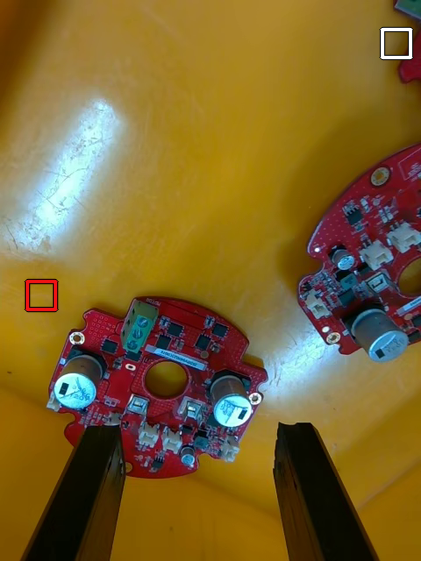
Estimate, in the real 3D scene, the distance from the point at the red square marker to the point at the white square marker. about 6.2 inches
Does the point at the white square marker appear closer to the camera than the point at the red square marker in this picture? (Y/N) Y
